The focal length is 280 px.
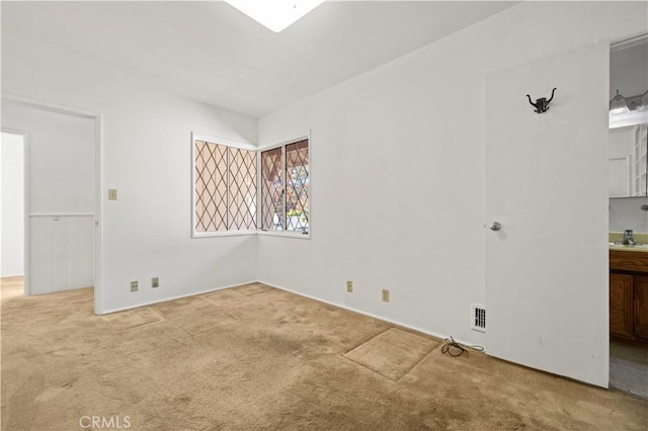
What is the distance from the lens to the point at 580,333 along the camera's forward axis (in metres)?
1.67

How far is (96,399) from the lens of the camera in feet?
4.98

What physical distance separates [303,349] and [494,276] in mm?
1484

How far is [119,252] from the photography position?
9.57 feet

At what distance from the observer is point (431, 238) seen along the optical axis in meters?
2.34

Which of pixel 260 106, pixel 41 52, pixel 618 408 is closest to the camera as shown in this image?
pixel 618 408

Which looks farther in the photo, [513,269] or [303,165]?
[303,165]

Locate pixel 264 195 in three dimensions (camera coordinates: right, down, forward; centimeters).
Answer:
(-90, -30, 421)

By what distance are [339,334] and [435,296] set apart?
0.87 metres

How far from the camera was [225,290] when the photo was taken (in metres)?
3.67

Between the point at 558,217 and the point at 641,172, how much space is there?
147cm

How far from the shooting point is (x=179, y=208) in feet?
11.1

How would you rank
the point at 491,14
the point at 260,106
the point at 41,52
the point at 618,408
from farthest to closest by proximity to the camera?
1. the point at 260,106
2. the point at 41,52
3. the point at 491,14
4. the point at 618,408

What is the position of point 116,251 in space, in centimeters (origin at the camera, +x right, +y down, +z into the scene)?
(-215, 37, 289)

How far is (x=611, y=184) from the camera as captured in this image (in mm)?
2523

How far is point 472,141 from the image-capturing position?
6.93ft

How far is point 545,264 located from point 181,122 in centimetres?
382

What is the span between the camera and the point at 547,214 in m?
1.78

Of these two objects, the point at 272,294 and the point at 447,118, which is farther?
the point at 272,294

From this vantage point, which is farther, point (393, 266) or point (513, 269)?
point (393, 266)

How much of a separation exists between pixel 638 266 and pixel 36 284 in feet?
20.3

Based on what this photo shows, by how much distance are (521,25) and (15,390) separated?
152 inches

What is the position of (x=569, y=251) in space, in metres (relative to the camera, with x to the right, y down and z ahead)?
(1.51, 0.22, 1.71)
